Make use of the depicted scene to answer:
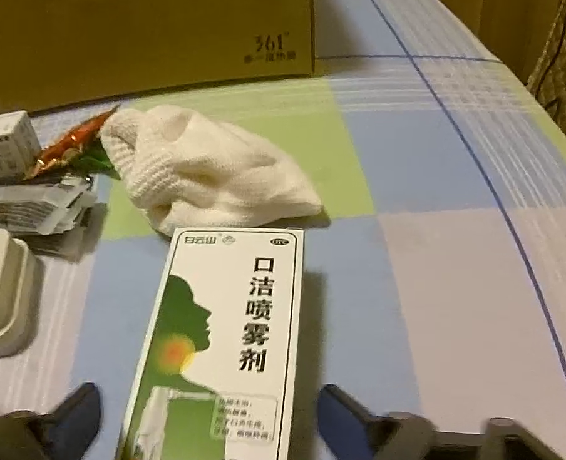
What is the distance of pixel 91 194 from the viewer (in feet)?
0.794

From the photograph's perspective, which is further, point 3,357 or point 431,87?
point 431,87

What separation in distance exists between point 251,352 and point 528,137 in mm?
255

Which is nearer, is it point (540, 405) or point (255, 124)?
point (540, 405)

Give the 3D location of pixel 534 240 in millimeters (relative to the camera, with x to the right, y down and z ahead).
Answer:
(140, 2, 232)

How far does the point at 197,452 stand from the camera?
13.2 centimetres

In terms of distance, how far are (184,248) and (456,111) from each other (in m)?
0.227

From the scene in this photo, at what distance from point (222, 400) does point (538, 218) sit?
0.205 m

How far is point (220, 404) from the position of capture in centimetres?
14.4

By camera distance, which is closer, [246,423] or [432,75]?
[246,423]

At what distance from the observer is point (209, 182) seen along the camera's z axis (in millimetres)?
217

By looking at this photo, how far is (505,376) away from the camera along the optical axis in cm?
18.0

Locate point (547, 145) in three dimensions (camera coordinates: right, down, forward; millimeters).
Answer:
(188, -63, 289)

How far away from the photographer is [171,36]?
301 mm

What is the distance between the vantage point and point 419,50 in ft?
1.228

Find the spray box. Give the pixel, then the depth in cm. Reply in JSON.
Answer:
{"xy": [215, 378], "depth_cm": 15.0}

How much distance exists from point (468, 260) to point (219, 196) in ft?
0.419

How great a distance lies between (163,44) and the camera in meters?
0.305
